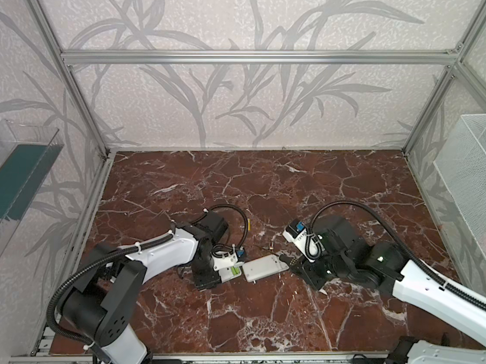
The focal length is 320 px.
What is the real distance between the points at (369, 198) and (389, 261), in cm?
60.5
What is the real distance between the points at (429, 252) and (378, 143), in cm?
48.2
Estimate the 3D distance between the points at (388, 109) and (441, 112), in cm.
16.9
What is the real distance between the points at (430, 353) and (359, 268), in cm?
23.9
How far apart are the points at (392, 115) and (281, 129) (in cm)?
41.0
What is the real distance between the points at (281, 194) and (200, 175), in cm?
30.2
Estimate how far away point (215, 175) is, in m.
1.171
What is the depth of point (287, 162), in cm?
121.6
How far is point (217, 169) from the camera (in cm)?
119.0
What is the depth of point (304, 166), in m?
1.202
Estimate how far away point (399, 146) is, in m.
1.293
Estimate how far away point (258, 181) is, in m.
1.157
